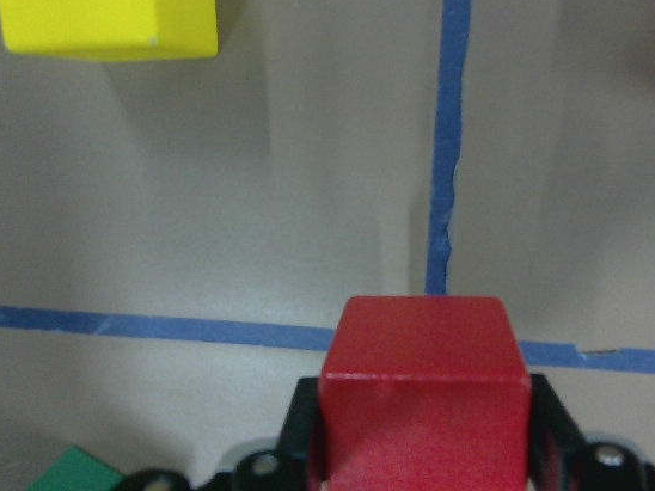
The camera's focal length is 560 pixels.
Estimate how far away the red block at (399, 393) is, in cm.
13.0
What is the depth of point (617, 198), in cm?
20.2
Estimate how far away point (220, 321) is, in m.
0.228
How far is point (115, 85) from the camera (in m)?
0.213
